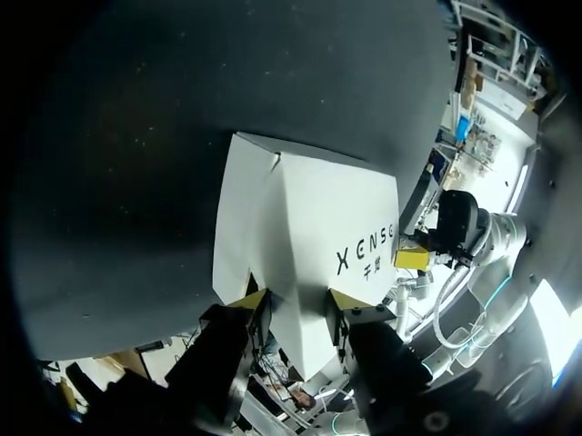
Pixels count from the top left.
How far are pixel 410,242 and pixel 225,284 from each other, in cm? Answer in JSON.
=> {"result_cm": 25.4}
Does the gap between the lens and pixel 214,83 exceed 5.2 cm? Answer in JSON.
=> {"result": true}
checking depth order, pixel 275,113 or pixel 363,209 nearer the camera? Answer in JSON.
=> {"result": "pixel 275,113"}
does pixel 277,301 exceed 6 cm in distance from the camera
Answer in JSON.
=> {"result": true}
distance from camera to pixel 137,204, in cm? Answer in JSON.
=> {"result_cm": 8.0}
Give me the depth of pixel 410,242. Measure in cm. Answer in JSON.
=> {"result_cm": 25.4}
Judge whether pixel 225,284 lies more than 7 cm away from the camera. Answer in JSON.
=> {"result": true}
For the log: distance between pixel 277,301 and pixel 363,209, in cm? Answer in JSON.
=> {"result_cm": 9.5}
